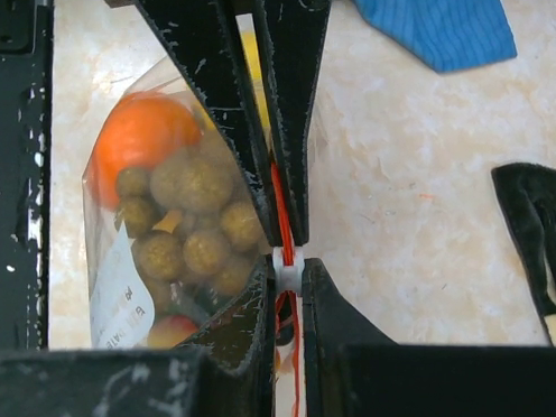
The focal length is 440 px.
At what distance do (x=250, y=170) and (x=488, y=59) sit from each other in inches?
17.73

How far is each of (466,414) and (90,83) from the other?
1.452 feet

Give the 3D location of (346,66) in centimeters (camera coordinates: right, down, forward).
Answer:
(7.2, -14.7, 44.9)

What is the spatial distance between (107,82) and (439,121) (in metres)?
0.333

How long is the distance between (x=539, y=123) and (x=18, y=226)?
53.2cm

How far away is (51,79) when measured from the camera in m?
0.409

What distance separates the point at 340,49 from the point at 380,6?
0.203 feet

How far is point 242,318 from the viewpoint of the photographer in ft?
0.297

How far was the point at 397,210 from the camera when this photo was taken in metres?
0.433

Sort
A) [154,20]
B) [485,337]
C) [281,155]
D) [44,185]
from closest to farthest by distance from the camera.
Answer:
[154,20], [281,155], [44,185], [485,337]

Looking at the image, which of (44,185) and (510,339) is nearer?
(44,185)

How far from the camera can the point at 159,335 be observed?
201mm

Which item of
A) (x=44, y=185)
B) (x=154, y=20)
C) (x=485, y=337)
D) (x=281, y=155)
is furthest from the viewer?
(x=485, y=337)

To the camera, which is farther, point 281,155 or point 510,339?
point 510,339

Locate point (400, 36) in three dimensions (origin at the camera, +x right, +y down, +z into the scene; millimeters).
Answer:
(128, -180, 448)

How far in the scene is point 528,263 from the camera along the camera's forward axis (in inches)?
17.11

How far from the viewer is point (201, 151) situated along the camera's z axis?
0.198 metres

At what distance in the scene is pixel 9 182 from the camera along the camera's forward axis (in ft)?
1.267

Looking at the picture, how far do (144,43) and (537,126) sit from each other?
1.399 feet

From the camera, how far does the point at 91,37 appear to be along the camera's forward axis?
41.7 cm

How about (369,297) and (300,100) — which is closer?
(300,100)

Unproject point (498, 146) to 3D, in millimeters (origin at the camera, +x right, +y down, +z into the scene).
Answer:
(239, -68, 460)

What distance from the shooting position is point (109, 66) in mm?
416
